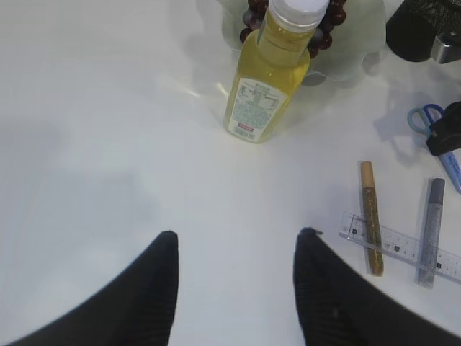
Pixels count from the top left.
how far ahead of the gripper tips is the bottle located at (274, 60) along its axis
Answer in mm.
200 mm

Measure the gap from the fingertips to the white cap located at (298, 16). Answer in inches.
7.4 in

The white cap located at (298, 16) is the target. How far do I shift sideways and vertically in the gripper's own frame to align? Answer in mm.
right: 43 mm; up: 78 mm

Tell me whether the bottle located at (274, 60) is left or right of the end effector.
right

